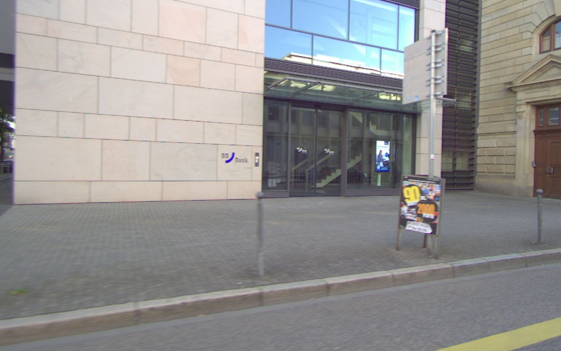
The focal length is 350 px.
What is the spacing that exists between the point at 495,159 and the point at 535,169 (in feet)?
5.30

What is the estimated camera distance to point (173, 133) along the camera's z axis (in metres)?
10.6

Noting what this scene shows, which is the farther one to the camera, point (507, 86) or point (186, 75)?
point (507, 86)

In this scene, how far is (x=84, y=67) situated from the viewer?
9527mm

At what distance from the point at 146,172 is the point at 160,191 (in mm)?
663

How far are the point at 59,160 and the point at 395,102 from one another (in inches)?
462

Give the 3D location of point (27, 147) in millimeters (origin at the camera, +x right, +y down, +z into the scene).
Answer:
(-6504, -700, 9140)

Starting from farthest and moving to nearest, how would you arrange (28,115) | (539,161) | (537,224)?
(539,161) > (28,115) > (537,224)

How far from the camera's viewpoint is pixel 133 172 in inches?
402

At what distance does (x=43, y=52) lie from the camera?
30.2 ft

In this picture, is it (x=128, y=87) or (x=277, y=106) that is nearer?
(x=128, y=87)

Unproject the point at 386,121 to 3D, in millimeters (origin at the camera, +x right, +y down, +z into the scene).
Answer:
(12094, -5871, 39973)

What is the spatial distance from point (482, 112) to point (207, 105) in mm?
13637

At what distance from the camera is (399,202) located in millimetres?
5978

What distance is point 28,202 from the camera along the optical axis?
7.85 m

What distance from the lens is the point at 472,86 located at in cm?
1730

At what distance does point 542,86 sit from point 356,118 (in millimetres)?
23885

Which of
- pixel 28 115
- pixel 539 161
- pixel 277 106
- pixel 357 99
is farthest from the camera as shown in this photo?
pixel 277 106

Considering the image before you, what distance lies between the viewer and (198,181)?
1100 centimetres

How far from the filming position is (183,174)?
426 inches

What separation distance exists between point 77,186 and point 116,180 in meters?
0.99

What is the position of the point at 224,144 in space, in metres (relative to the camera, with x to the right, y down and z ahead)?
(-1.79, -0.95, 11.30)

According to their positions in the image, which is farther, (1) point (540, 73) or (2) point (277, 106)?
(2) point (277, 106)
